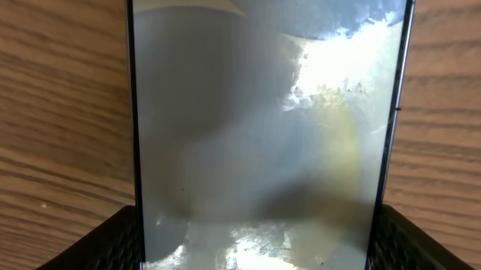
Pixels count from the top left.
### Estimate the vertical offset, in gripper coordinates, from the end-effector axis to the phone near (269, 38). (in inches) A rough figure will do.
Up by 2in.

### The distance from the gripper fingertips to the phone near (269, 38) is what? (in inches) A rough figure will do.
About 2in.

